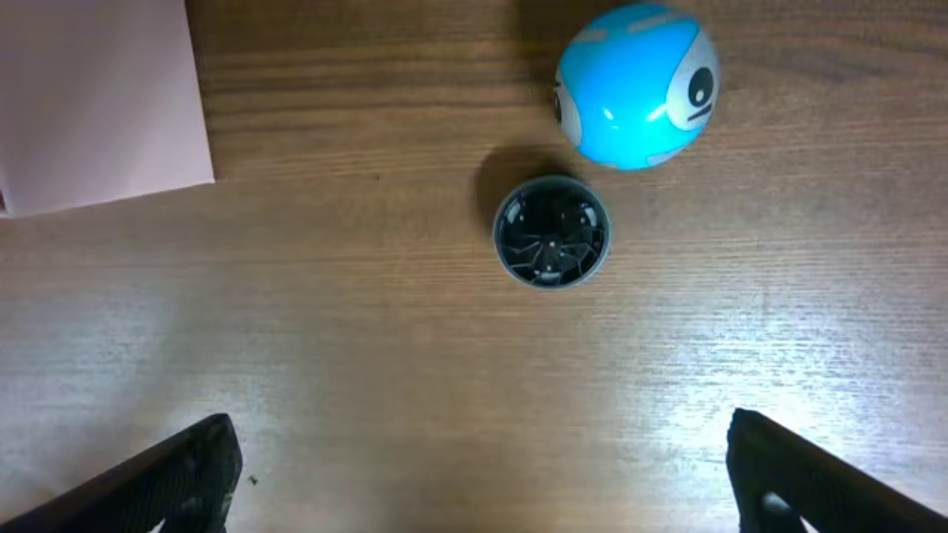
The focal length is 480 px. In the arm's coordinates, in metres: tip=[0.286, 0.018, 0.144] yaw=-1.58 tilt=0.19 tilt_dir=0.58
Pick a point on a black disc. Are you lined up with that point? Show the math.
Black disc: pixel (551, 224)
Going straight down, the gripper lands at: (501, 264)
Offset right in the image ≈ 0.022 m
Offset up in the image ≈ 0.019 m
Image right, in the arm's axes = (cos(yaw), sin(yaw)) = (cos(-1.58), sin(-1.58)) = (-0.009, -1.000)
Image up, in the arm's axes = (-sin(yaw), cos(yaw)) = (1.000, -0.009)
Move = offset right * image right + offset up * image up = 0.022 * (-0.009, -1.000) + 0.019 * (1.000, -0.009) = (0.019, -0.022) m
Goal = tip + move = (0.286, 0.018) + (0.019, -0.022) = (0.305, -0.004) m
Distance to move = sqrt(0.019^2 + (-0.022)^2) = 0.029 m
Lined up (within 0.02 m)? 0.029 >= 0.02, so no
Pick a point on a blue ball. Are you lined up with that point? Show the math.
Blue ball: pixel (640, 68)
Going straight down, the gripper lands at: (501, 264)
Offset right in the image ≈ 0.046 m
Offset up in the image ≈ 0.079 m
Image right, in the arm's axes = (cos(yaw), sin(yaw)) = (cos(-1.58), sin(-1.58)) = (-0.009, -1.000)
Image up, in the arm's axes = (-sin(yaw), cos(yaw)) = (1.000, -0.009)
Move = offset right * image right + offset up * image up = 0.046 * (-0.009, -1.000) + 0.079 * (1.000, -0.009) = (0.079, -0.047) m
Goal = tip + move = (0.286, 0.018) + (0.079, -0.047) = (0.365, -0.029) m
Distance to move = sqrt(0.079^2 + (-0.047)^2) = 0.092 m
Lined up (within 0.02 m)? 0.092 >= 0.02, so no
